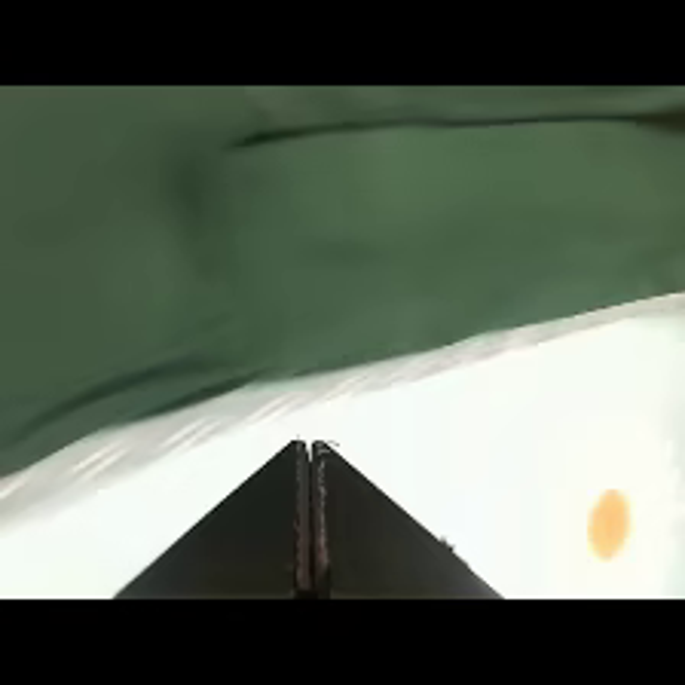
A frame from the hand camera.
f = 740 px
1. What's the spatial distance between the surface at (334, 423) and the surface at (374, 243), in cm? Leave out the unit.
7.9
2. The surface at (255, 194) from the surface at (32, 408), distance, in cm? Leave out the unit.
11.5
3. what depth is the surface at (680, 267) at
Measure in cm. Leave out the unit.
41.7
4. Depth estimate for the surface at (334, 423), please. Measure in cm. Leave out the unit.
31.2
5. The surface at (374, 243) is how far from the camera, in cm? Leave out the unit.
31.5
